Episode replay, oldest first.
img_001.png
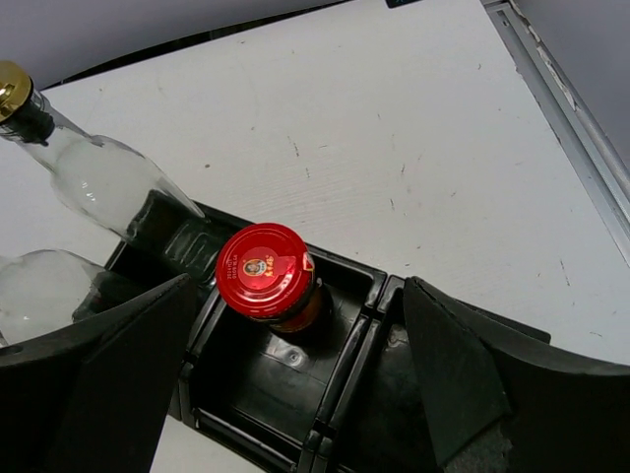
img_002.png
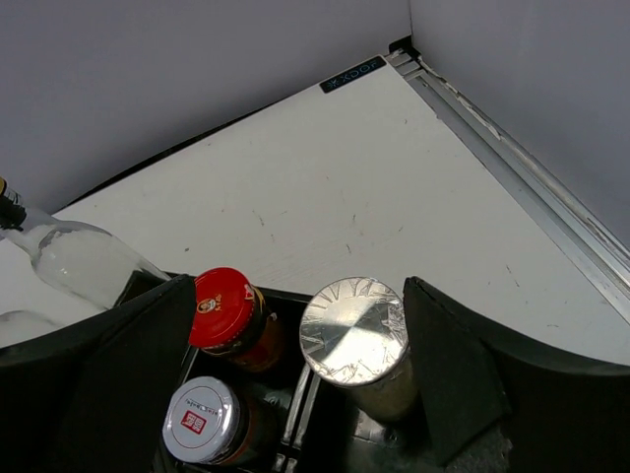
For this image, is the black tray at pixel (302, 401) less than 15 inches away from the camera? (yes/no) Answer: Yes
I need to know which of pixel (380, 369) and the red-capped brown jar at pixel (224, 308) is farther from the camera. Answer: The red-capped brown jar at pixel (224, 308)
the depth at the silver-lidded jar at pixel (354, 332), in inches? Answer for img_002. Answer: 9.1 inches
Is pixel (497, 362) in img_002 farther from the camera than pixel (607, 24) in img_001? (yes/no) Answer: No
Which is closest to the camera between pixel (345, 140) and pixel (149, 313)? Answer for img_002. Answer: Pixel (149, 313)
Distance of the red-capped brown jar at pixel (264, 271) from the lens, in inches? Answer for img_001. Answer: 10.0 inches
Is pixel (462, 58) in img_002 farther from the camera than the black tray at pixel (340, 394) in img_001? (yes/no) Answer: Yes
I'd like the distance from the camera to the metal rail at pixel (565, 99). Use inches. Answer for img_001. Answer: 18.0 inches
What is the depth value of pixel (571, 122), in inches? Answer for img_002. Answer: 15.8 inches
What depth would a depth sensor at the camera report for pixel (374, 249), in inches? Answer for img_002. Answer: 17.3 inches
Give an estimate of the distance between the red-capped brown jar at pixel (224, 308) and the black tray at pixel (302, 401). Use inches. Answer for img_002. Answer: 3.7 inches
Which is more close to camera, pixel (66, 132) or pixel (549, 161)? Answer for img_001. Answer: Pixel (66, 132)
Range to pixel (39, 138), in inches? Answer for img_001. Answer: 7.7 inches
